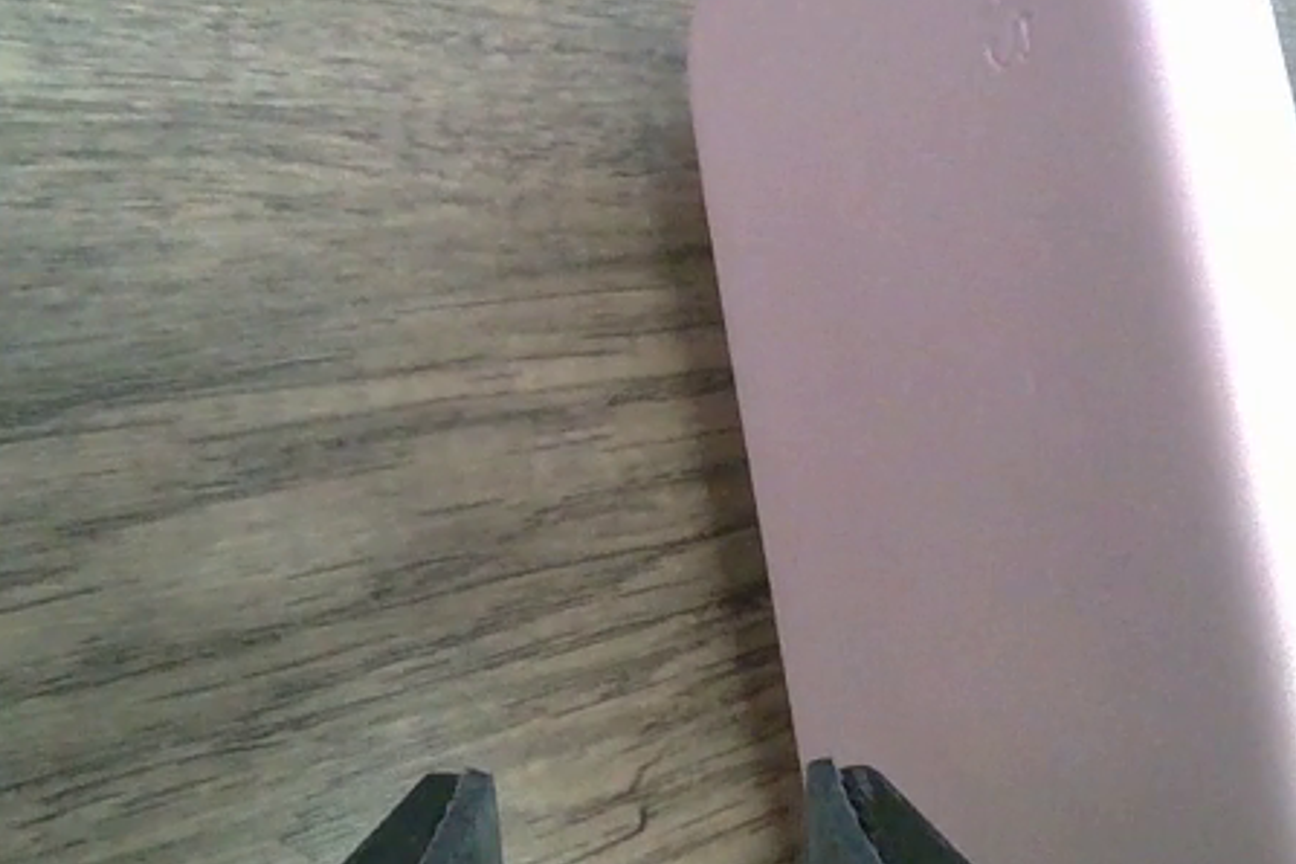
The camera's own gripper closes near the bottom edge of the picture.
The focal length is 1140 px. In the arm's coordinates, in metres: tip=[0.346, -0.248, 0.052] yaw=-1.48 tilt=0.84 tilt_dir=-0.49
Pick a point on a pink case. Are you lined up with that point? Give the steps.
Pink case: pixel (1088, 584)
Spot straight below the gripper: (462, 802)
Error right in the picture ≈ 0.012 m
Error up in the picture ≈ 0.018 m
Picture right, in the arm's axes = (cos(yaw), sin(yaw)) = (cos(-1.48), sin(-1.48)) = (0.091, -0.996)
Picture up, in the arm's axes = (-sin(yaw), cos(yaw)) = (0.996, 0.091)
Move = error right * picture right + error up * picture up = 0.012 * (0.091, -0.996) + 0.018 * (0.996, 0.091) = (0.019, -0.010) m
Goal = tip + move = (0.346, -0.248) + (0.019, -0.010) = (0.365, -0.258) m
Distance to move = sqrt(0.019^2 + (-0.010)^2) = 0.021 m
Lined up (within 0.02 m)? 0.021 >= 0.02, so no
